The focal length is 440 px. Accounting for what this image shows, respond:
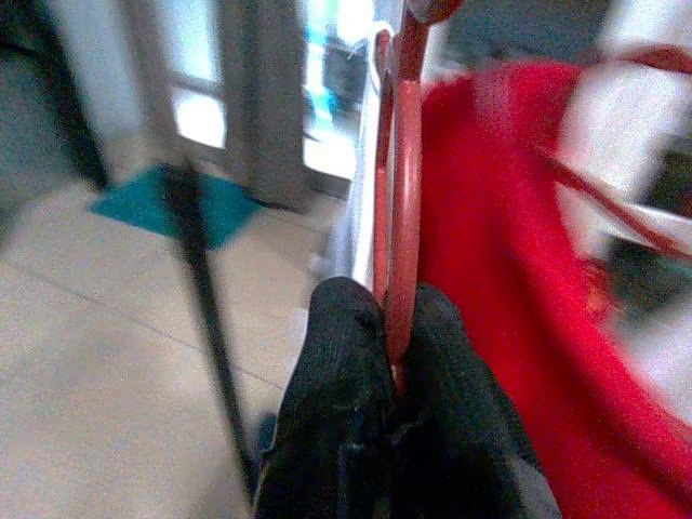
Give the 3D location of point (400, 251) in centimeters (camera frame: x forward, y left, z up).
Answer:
(7.4, -0.9, 0.1)

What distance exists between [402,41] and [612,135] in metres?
0.751

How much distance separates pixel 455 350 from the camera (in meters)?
0.069

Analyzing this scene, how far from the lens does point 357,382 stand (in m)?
0.062

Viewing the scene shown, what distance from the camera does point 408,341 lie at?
0.243 feet

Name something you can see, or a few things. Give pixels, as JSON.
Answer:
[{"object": "red garment", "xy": [508, 270]}, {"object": "thin red hanger", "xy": [406, 195]}]

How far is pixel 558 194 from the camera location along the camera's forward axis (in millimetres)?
183

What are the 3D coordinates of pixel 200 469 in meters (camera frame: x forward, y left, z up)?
(0.828, 0.278, -0.411)

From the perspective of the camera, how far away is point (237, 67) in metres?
1.110

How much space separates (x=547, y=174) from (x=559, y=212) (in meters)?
0.017

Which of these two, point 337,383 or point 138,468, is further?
point 138,468

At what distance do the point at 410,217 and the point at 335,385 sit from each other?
3.0 centimetres

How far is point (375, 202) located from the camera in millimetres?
144

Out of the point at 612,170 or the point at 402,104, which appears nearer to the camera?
the point at 402,104

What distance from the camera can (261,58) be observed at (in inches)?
41.34

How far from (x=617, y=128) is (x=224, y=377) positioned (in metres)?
0.676

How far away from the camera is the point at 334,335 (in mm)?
70

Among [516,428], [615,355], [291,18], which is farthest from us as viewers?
[291,18]
